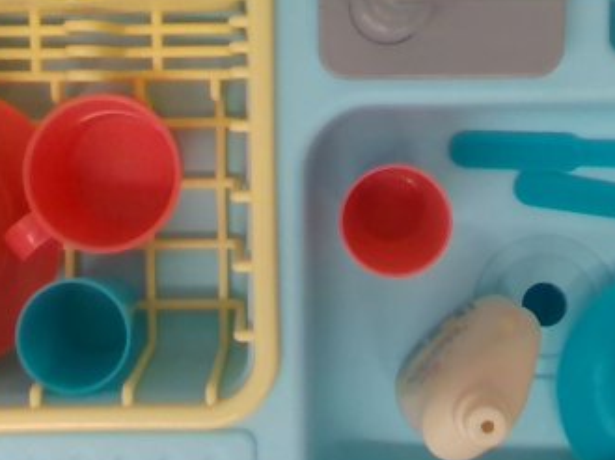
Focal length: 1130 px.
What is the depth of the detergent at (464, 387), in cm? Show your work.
Real size: about 6.1 cm
Edge pixels: (415, 431), (539, 323)
Size in pixels = sqrt((539 - 415)^2 + (431 - 323)^2) = 164 px
Depth = focal length * real size / size in pixels = 1130 * 6.1 / 164 = 42.0 cm
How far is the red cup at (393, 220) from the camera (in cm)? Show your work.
Real size: about 4.3 cm
Edge pixels: (340, 220), (451, 220)
Size in pixels = 451 - 340 = 111 px
Depth = focal length * real size / size in pixels = 1130 * 4.3 / 111 = 43.8 cm
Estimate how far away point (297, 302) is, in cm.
40.5
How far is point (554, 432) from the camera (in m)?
0.47
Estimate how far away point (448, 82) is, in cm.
39.6
